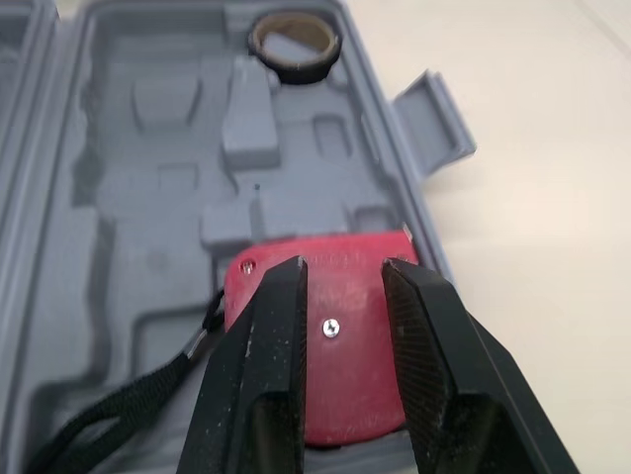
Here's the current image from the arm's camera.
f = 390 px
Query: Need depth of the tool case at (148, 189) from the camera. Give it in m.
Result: Its depth is about 0.134 m.
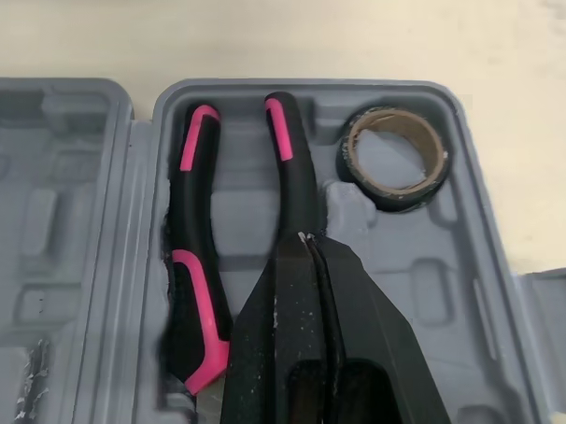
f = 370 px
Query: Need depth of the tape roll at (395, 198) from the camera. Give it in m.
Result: Its depth is about 0.131 m.
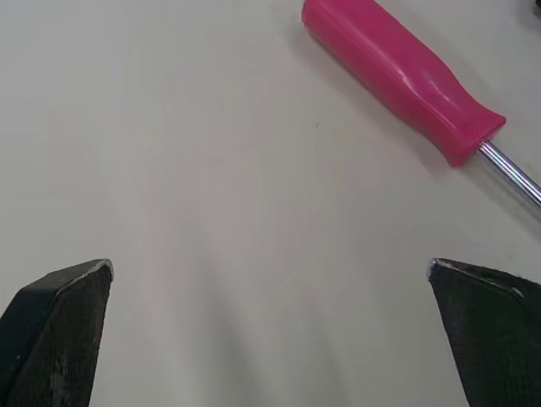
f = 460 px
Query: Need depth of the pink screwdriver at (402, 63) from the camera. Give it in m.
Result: Its depth is about 0.165 m.
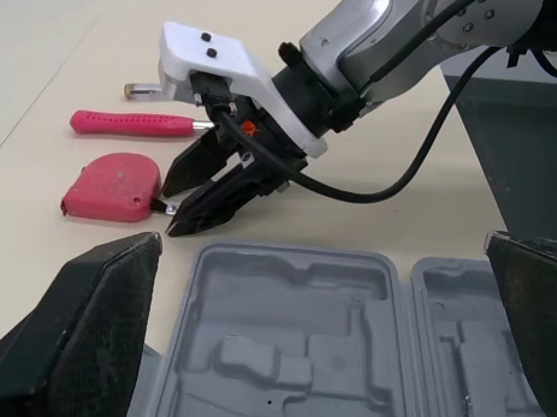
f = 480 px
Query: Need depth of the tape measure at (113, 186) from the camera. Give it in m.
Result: Its depth is about 0.331 m.
